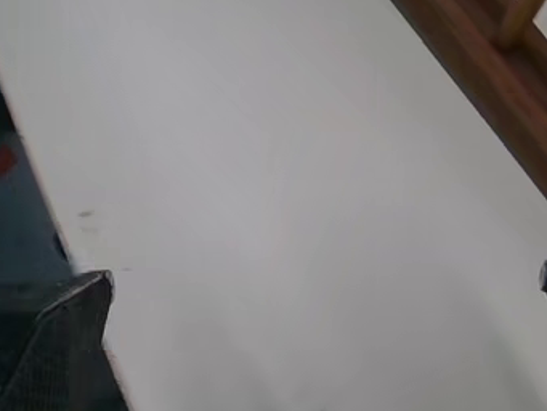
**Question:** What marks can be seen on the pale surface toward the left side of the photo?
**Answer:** A few small, faint smudges

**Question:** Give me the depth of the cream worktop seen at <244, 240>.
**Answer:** about 21.4 centimeters

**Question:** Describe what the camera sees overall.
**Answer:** A plain, pale surface fills most of the view, tilted diagonally and a little blurry. A brown wooden structure crosses the top right corner, and a dark, ridged piece sticks in at the bottom left. A small dark object is just visible at the right edge.

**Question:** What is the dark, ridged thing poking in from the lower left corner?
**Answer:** It looks like a finger of the gripper that the camera is mounted on.

